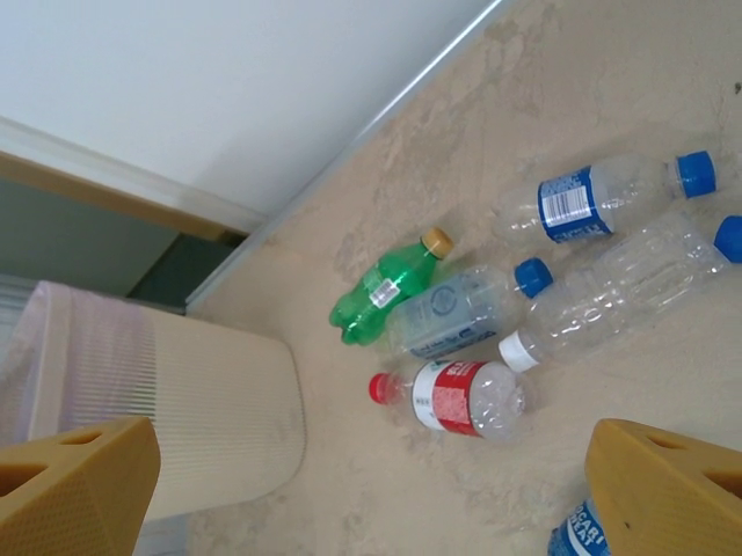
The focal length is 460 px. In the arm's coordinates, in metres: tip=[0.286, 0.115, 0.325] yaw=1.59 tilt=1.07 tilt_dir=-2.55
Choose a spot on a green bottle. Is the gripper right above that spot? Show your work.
Green bottle: at (383, 290)
Where the gripper would land: (708, 444)
Gap right in the picture ≈ -0.233 m
Gap up in the picture ≈ 0.149 m
Picture right, in the arm's axes = (cos(yaw), sin(yaw)) = (cos(1.59), sin(1.59)) = (-0.019, 1.000)
Picture up, in the arm's axes = (-sin(yaw), cos(yaw)) = (-1.000, -0.019)
Move = gap right · picture right + gap up · picture up = -0.233 · (-0.019, 1.000) + 0.149 · (-1.000, -0.019) = (-0.145, -0.236) m
New position = tip + move = (0.286, 0.115) + (-0.145, -0.236) = (0.141, -0.121) m
Distance to move = √((-0.145)² + (-0.236)²) = 0.277 m
Lined up (within 0.02 m)? 0.277 ≥ 0.02, so no
